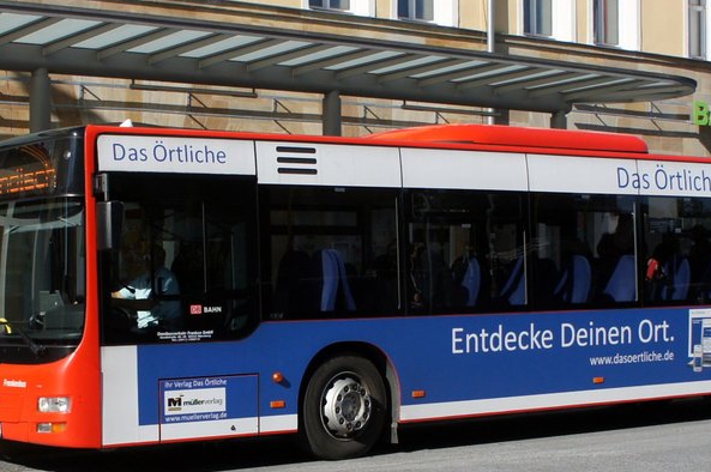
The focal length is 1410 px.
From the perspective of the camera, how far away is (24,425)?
11.1m

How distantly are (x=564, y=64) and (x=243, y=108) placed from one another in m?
5.29

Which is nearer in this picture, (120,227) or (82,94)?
(120,227)

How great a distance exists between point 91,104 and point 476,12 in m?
7.43

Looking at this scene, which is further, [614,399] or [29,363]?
[614,399]

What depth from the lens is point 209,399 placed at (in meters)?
11.5

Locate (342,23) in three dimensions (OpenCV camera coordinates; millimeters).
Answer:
(-204, -3297, 21785)

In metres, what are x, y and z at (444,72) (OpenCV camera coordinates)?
(1.13, -2.09, 17.91)

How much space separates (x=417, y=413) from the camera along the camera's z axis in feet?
42.3

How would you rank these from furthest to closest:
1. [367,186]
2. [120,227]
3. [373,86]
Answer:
[373,86] → [367,186] → [120,227]

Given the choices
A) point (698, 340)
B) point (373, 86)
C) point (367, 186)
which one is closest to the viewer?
point (367, 186)

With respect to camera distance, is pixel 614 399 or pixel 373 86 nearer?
pixel 614 399

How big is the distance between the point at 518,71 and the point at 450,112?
5.35 m

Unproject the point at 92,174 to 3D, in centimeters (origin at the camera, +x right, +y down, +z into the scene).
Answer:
(-204, -48, 1107)

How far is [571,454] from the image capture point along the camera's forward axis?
12384mm

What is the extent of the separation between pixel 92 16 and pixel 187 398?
14.5 feet

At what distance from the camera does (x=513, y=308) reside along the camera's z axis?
539 inches

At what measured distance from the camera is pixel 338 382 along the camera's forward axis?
1241 cm

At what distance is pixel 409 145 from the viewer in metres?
13.2

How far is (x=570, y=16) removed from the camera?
25.4 m

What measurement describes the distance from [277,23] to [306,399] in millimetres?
10093

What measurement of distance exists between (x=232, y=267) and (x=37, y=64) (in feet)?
16.2

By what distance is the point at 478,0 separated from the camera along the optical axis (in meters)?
23.9
